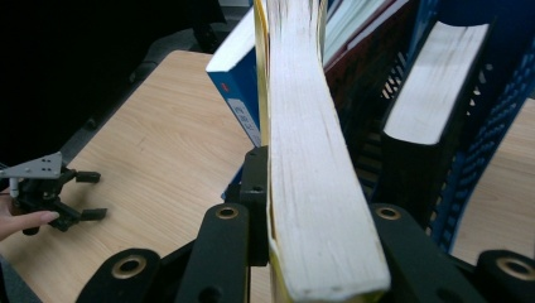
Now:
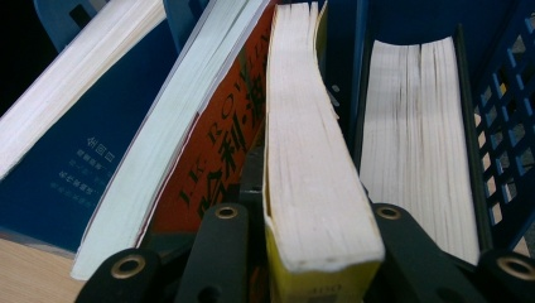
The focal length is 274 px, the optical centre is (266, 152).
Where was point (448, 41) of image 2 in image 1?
[486, 26]
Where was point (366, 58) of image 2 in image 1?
[427, 31]
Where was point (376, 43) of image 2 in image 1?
[438, 23]
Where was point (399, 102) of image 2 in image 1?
[438, 58]
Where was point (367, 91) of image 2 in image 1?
[422, 50]
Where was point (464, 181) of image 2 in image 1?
[454, 95]
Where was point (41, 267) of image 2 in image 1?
[174, 151]
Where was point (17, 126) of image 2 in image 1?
[238, 41]
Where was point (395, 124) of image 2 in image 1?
[431, 68]
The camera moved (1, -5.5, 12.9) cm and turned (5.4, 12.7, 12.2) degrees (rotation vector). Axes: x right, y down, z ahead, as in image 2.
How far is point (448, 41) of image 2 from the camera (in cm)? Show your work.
In image 1: (486, 26)
Lens distortion: small
Without the rotation = (486, 26) rotated by (-5.4, -12.7, -12.2) degrees = (371, 39)
Disparity in x = 371 - 448 = -77 px
Pixels from centre = 371 - 266 = 105 px
Depth = (focal length * move right - pixels from centre * move ahead) / disparity = (274 * 1 - 105 * 12.9) / (-77) = (274 - 1354.5) / (-77) = -1080.5 / (-77) = 14.0 cm
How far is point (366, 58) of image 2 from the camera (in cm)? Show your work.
In image 1: (427, 31)
Lens distortion: small
Without the rotation = (427, 31) rotated by (-5.4, -12.7, -12.2) degrees = (328, 48)
Disparity in x = 328 - 366 = -38 px
Pixels from centre = 328 - 266 = 62 px
Depth = (focal length * move right - pixels from centre * move ahead) / disparity = (274 * 1 - 62 * 12.9) / (-38) = (274 - 799.8) / (-38) = -525.8 / (-38) = 13.8 cm
